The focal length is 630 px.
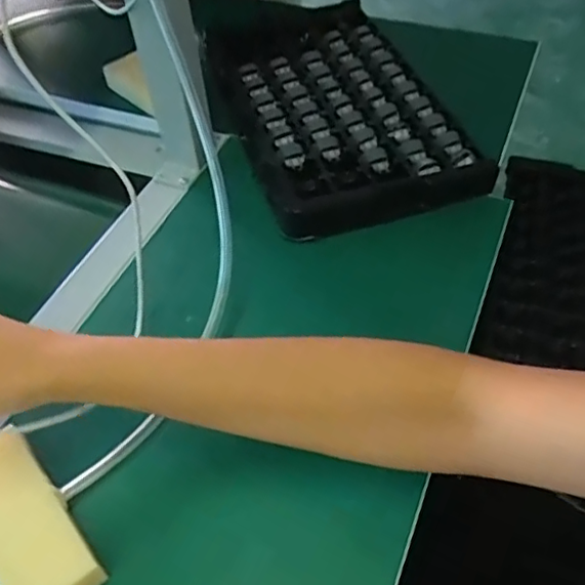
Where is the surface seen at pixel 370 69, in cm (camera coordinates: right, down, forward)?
(8.6, -24.6, 69.7)

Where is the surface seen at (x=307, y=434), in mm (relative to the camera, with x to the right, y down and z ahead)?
(9, 86, 377)

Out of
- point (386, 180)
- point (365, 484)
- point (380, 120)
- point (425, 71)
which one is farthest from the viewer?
point (425, 71)

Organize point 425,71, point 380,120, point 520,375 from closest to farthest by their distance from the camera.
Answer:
1. point 520,375
2. point 380,120
3. point 425,71

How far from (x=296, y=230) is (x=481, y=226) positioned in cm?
16.8

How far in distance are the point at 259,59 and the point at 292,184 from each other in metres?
0.228

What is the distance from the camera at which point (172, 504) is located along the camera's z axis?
1.367ft

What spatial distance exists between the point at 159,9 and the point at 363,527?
40.1 centimetres

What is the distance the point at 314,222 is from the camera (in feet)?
1.773

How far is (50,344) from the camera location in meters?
0.364

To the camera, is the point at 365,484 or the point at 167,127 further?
the point at 167,127

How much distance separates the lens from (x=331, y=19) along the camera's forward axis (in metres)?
0.772

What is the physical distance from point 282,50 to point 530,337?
424 mm

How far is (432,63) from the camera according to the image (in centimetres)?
82.4

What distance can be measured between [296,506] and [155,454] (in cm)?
10.3

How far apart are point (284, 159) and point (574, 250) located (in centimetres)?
30.2

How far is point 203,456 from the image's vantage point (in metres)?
0.423

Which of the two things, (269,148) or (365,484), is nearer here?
(365,484)

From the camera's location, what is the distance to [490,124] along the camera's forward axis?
83.3 cm

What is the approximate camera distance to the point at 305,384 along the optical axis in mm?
368

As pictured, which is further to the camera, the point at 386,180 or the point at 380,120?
the point at 380,120

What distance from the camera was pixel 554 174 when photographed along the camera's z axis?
702mm

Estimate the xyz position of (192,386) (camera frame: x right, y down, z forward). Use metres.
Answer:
(-0.059, 0.056, 0.371)
